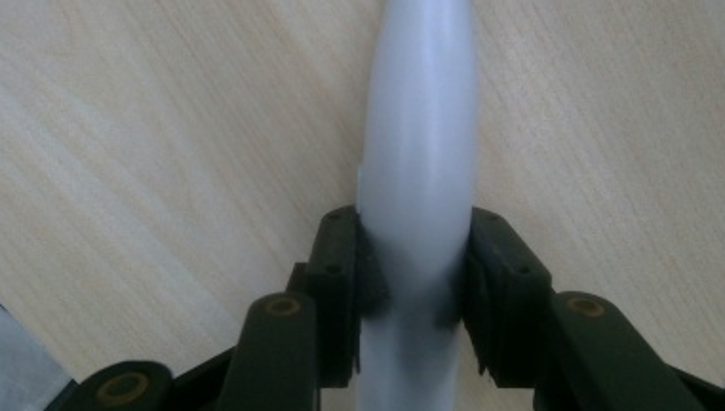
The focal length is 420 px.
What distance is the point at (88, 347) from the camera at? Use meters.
0.138 m
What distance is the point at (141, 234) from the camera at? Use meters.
0.128 m
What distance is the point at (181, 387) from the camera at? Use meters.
0.063 m
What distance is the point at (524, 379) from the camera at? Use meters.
0.075 m
